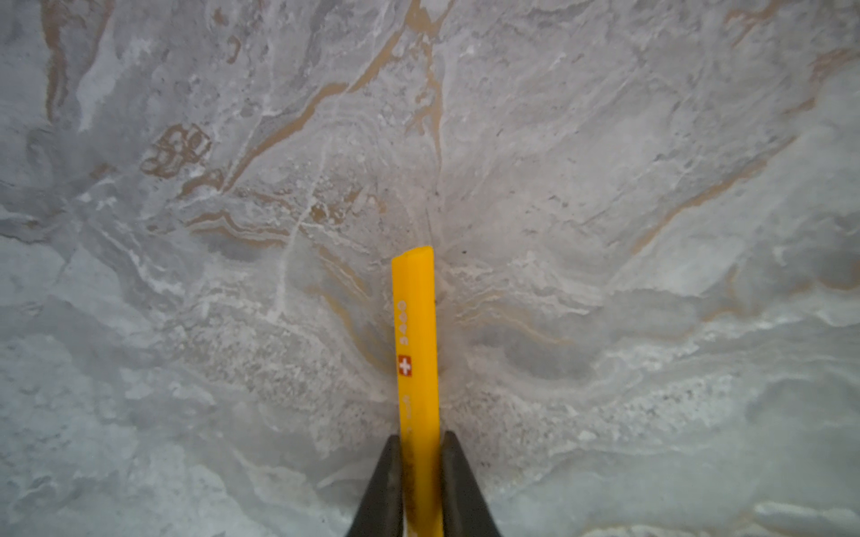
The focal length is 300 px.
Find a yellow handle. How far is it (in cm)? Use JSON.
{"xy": [413, 265], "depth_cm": 8.3}
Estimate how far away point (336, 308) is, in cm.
9.9
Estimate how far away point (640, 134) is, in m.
0.10
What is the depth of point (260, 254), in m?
0.10
